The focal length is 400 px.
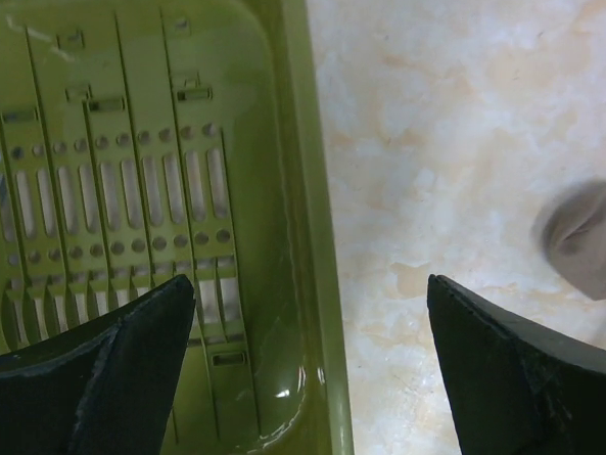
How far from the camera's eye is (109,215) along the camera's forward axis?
307mm

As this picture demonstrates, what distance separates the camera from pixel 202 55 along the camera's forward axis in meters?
0.30

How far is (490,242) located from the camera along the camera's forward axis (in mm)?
309

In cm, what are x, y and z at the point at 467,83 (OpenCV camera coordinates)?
(12.6, -11.0, 30.3)

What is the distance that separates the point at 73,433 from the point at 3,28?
13.50 inches

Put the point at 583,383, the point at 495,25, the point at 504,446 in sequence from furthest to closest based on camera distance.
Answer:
the point at 495,25, the point at 504,446, the point at 583,383

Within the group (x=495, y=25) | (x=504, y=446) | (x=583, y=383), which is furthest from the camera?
(x=495, y=25)

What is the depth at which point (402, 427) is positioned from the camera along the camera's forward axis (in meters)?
0.32

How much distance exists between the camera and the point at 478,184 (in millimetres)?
307

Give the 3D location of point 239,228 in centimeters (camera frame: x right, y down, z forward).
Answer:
(-4.8, 0.1, 30.7)

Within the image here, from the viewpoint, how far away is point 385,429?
32.1 cm

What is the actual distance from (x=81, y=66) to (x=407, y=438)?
1.272ft

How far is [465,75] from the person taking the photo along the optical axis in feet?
0.99

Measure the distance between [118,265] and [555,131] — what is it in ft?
1.16

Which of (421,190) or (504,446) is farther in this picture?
(421,190)

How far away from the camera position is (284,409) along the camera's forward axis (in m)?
0.31

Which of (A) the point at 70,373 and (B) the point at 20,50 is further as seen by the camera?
(B) the point at 20,50

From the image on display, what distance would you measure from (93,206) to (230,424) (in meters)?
0.20

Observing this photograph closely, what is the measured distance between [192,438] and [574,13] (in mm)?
440

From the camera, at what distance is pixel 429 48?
0.990 feet

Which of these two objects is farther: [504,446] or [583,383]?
[504,446]

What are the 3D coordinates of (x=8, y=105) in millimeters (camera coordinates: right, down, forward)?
(-222, -92, 303)

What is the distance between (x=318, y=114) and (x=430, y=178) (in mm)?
174
